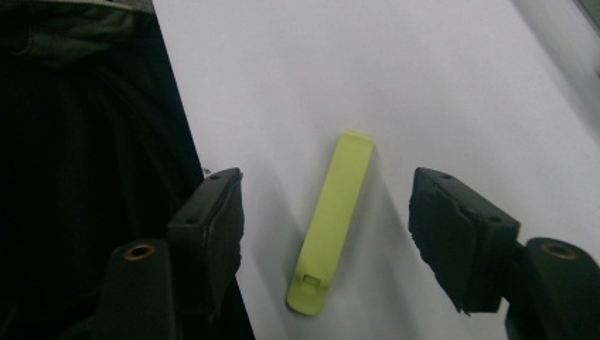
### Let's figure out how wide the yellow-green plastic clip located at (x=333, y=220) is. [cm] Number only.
1.4

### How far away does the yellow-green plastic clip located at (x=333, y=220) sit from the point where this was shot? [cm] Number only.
11.1

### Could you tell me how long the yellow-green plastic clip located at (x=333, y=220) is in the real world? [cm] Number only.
6.9

